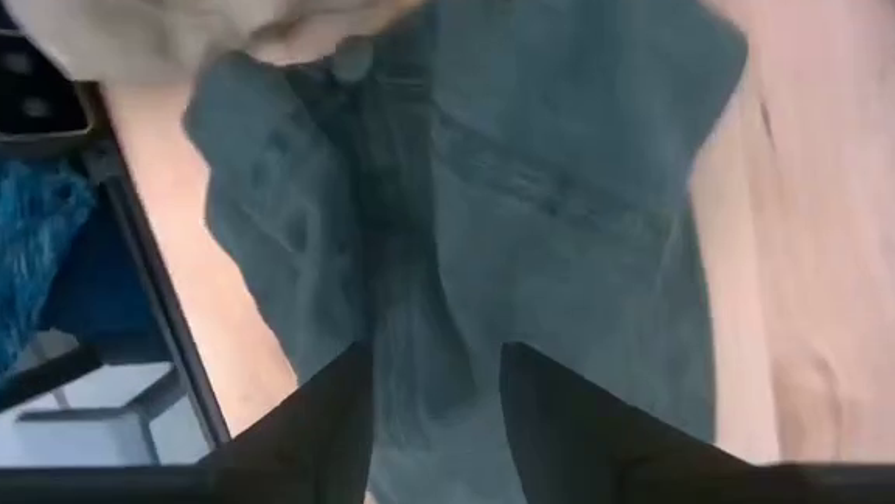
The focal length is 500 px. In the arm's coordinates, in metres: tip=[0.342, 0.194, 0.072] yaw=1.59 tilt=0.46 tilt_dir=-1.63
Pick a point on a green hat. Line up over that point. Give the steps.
Green hat: at (524, 196)
Going straight down, the gripper lands at: (512, 278)
Offset right in the picture ≈ 0.001 m
Offset up in the picture ≈ 0.026 m
Picture right, in the arm's axes = (cos(yaw), sin(yaw)) = (cos(1.59), sin(1.59)) = (-0.019, 1.000)
Picture up, in the arm's axes = (-sin(yaw), cos(yaw)) = (-1.000, -0.019)
Move = offset right * picture right + offset up * picture up = 0.001 * (-0.019, 1.000) + 0.026 * (-1.000, -0.019) = (-0.026, 0.001) m
Target = tip + move = (0.342, 0.194) + (-0.026, 0.001) = (0.316, 0.195) m
Distance to move = sqrt((-0.026)^2 + 0.001^2) = 0.026 m
Lined up already (within 0.02 m)? 0.026 >= 0.02, so no
